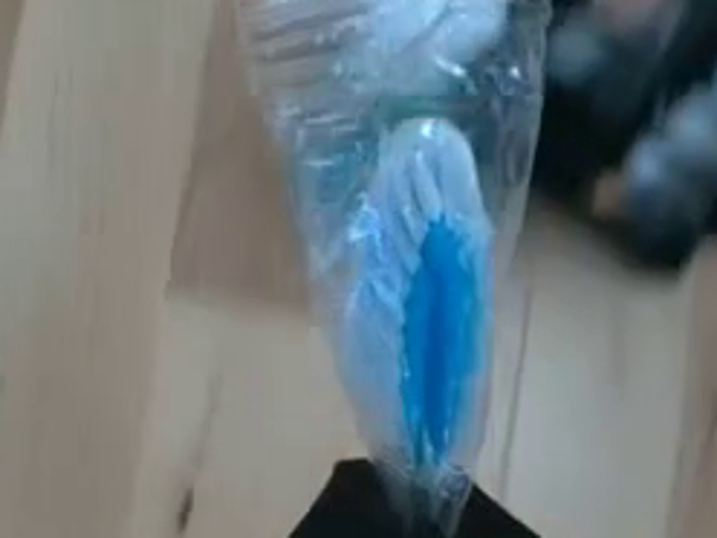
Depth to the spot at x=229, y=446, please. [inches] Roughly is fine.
9 inches.

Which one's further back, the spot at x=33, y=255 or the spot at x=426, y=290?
The spot at x=33, y=255.

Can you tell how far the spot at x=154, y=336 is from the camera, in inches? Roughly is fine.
9 inches.

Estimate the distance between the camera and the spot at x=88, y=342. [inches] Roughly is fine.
8 inches.

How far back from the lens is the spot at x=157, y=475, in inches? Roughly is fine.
8 inches.

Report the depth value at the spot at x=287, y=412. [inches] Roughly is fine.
9 inches.

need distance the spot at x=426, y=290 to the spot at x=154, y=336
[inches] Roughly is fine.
5 inches.

